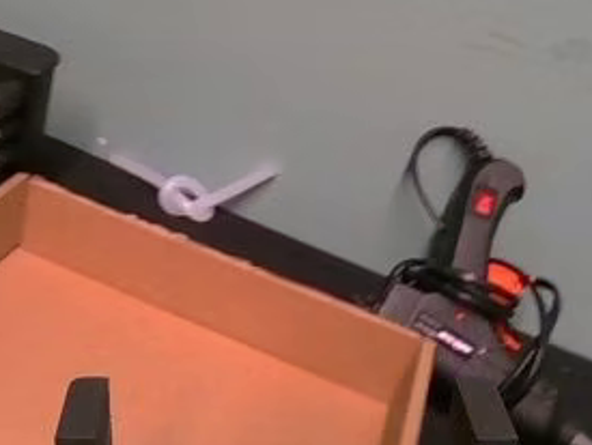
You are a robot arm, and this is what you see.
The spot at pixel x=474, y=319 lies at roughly 38.1 cm from the camera.
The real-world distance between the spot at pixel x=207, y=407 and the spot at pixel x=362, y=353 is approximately 7.1 cm.
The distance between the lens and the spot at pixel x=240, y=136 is 46.3 cm.
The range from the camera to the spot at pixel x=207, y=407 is 35.2 cm.
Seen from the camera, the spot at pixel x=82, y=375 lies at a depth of 34.8 cm.
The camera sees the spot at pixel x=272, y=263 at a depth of 45.3 cm.
